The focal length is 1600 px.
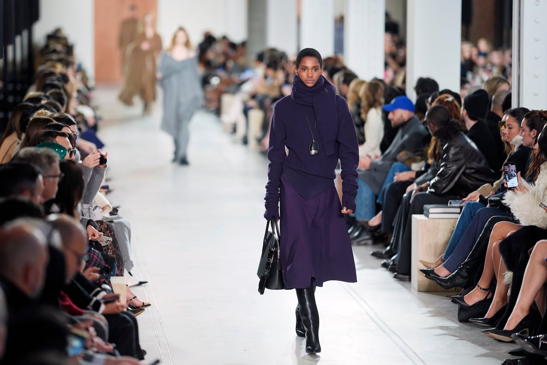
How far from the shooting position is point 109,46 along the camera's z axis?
1865 inches

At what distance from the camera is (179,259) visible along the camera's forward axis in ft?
35.3

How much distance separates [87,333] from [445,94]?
6.09m

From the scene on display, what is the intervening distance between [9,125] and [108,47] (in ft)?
122

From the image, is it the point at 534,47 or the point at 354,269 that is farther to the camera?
the point at 534,47

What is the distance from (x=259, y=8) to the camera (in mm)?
37000

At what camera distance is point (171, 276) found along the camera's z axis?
9.86m

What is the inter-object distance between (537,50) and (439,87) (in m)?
3.35

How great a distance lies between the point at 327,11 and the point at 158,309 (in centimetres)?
1469

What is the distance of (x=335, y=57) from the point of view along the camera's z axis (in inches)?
749

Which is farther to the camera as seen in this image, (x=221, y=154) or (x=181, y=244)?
(x=221, y=154)

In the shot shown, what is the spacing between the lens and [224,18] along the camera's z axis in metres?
46.6

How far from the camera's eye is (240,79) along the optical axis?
2886 centimetres

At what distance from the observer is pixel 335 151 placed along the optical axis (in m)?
7.27

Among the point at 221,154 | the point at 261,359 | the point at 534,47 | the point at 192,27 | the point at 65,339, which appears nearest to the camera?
the point at 65,339

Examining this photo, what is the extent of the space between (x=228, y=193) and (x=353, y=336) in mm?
8656

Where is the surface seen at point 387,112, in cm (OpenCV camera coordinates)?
(89, -55, 1255)

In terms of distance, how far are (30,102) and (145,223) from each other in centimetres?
249

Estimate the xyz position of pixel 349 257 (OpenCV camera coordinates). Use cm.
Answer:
(34, 34, 716)

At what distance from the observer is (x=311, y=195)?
7051 mm

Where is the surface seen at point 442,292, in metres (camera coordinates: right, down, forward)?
(0.97, 0.63, 9.12)

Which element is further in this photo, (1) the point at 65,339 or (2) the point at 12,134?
(2) the point at 12,134

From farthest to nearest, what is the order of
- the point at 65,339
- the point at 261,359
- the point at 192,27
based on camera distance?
the point at 192,27 → the point at 261,359 → the point at 65,339
